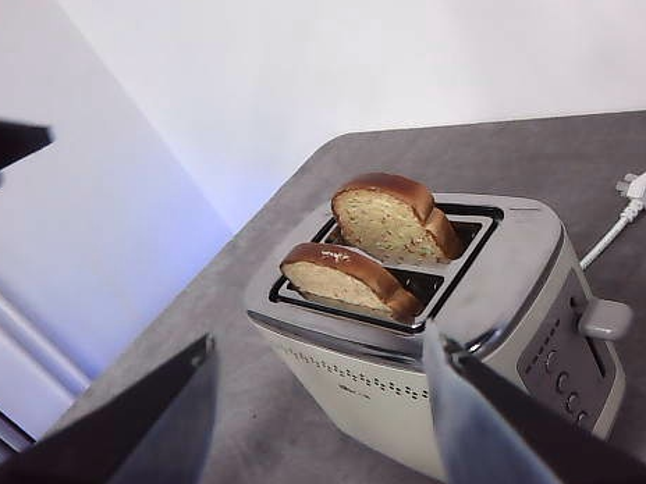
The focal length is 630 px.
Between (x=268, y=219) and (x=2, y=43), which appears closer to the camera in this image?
(x=268, y=219)

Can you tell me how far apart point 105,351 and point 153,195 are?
0.41 metres

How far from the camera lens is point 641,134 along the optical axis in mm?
718

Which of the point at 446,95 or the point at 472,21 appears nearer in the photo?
the point at 472,21

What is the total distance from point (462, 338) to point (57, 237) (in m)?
1.31

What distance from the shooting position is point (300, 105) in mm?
1171

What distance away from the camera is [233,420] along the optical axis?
0.70 meters

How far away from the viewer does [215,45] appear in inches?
47.54

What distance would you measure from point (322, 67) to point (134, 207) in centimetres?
73.3

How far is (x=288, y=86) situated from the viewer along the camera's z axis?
1155mm

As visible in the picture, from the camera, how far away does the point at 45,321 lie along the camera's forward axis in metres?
1.48

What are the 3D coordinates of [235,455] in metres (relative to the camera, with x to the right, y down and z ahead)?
(-0.090, 0.222, 0.658)

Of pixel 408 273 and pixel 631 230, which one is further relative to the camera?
pixel 631 230

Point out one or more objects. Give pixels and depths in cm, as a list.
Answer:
- bread [390,217]: 46.5 cm

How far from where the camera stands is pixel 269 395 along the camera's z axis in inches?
27.67

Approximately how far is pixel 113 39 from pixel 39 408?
0.88 meters

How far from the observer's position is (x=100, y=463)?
8.0cm

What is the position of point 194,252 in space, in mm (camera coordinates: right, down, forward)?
(-349, 28, 1703)
